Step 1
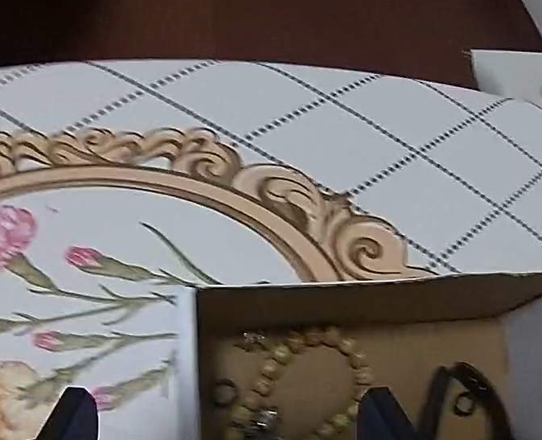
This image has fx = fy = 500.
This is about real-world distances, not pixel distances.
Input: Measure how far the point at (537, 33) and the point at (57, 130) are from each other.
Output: 108.6 cm
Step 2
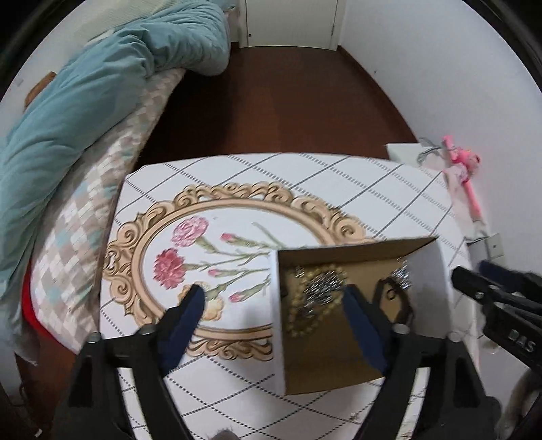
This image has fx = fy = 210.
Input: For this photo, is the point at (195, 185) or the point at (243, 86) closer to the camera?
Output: the point at (195, 185)
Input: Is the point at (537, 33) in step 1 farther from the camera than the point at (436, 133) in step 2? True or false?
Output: true
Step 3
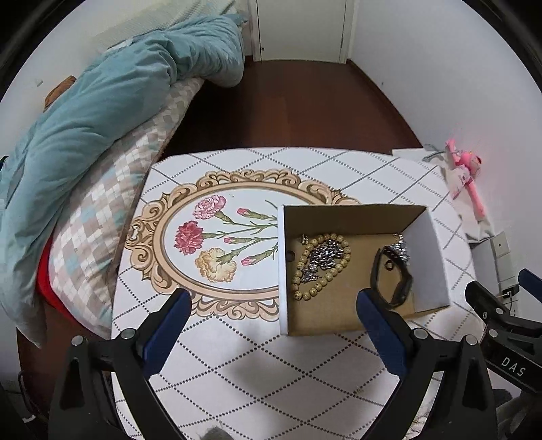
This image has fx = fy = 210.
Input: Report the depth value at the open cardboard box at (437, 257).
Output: 17.3 cm
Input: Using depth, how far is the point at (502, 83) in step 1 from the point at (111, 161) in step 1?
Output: 62.2 cm
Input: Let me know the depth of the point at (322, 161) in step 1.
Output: 27.0 cm
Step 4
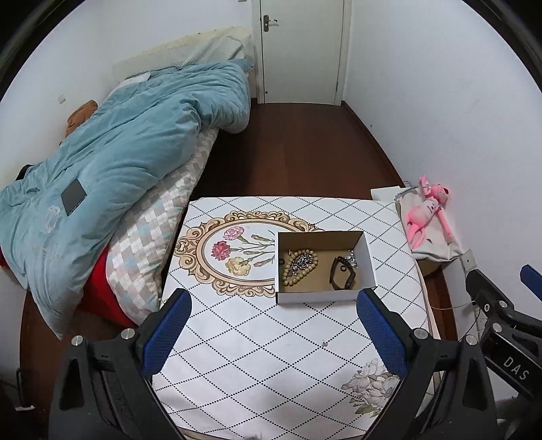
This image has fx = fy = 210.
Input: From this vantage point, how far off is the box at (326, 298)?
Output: 34.8 cm
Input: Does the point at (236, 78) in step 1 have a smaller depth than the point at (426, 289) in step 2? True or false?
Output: false
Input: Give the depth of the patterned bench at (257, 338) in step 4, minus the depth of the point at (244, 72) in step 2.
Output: -78.2 cm
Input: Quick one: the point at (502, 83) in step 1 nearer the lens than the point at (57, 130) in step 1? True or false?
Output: false
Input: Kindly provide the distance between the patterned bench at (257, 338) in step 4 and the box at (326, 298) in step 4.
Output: 14.1 cm
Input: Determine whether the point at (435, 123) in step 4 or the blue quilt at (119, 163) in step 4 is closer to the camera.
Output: the blue quilt at (119, 163) in step 4
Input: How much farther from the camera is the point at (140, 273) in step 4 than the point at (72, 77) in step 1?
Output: 12.7 cm
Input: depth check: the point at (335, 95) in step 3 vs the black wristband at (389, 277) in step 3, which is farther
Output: the point at (335, 95) in step 3
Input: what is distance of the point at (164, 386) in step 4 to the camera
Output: 26.8 cm
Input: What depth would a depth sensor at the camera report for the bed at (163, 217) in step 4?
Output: 48.1 cm
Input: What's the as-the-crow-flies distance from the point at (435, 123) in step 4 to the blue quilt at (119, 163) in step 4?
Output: 124.8 cm
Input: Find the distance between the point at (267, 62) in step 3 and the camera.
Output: 148.1 cm
